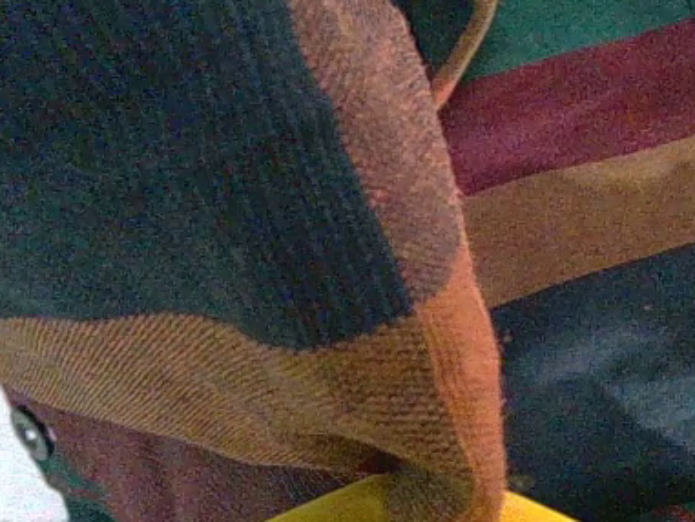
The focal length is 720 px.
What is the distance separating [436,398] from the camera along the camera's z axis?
61 mm

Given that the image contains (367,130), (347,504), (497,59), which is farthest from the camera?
(497,59)

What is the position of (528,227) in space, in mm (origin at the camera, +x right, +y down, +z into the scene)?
(56, -10, 217)

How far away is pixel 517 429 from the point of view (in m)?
0.22

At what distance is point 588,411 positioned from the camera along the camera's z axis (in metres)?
0.23

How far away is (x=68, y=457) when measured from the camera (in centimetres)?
20.2

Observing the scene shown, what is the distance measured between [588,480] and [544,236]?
3.33 inches

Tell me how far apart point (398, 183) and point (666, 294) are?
192 mm

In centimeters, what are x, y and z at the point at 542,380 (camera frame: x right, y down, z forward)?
(6.2, 3.8, 22.1)

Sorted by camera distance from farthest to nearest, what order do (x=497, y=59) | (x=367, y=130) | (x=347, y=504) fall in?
(x=497, y=59)
(x=347, y=504)
(x=367, y=130)

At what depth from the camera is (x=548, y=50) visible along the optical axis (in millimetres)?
208

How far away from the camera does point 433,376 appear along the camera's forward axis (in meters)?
0.06

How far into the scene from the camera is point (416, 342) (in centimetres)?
6.0

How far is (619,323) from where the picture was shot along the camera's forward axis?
22.1 centimetres

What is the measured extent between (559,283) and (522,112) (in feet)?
0.18

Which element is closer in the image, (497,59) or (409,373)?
(409,373)

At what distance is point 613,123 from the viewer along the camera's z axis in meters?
0.22

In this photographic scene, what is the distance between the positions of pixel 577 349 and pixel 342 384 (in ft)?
0.57

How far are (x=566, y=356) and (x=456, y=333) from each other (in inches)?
6.75

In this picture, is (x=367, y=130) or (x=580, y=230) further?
(x=580, y=230)

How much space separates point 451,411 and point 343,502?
28 millimetres

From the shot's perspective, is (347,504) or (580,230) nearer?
(347,504)

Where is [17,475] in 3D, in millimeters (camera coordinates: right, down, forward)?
(-98, 64, 219)
